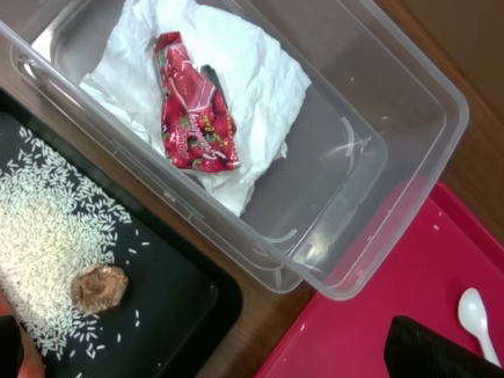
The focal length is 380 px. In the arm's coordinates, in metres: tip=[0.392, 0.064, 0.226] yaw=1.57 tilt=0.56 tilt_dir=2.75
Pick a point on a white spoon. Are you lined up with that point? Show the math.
White spoon: at (473, 313)
Where the gripper would land: (141, 258)
Offset right in the image ≈ 0.340 m
Offset up in the image ≈ -0.063 m
Image right, in the arm's axes = (cos(yaw), sin(yaw)) = (cos(1.57), sin(1.57)) = (0.001, 1.000)
Image up, in the arm's axes = (-sin(yaw), cos(yaw)) = (-1.000, 0.001)
Move = offset right × image right + offset up × image up = 0.340 × (0.001, 1.000) + (-0.063) × (-1.000, 0.001) = (0.063, 0.340) m
New position = tip + move = (0.392, 0.064) + (0.063, 0.340) = (0.455, 0.404) m
Length of the move = √(0.063² + 0.340²) = 0.346 m
Lined up (within 0.02 m)? 0.346 ≥ 0.02, so no
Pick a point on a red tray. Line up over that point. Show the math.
Red tray: at (323, 371)
Where the gripper would land: (141, 258)
Offset right in the image ≈ 0.173 m
Offset up in the image ≈ -0.111 m
Image right, in the arm's axes = (cos(yaw), sin(yaw)) = (cos(1.57), sin(1.57)) = (0.001, 1.000)
Image up, in the arm's axes = (-sin(yaw), cos(yaw)) = (-1.000, 0.001)
Move = offset right × image right + offset up × image up = 0.173 × (0.001, 1.000) + (-0.111) × (-1.000, 0.001) = (0.111, 0.173) m
New position = tip + move = (0.392, 0.064) + (0.111, 0.173) = (0.503, 0.237) m
Length of the move = √(0.111² + 0.173²) = 0.206 m
Lined up to begin with (within 0.02 m)? 0.206 ≥ 0.02, so no
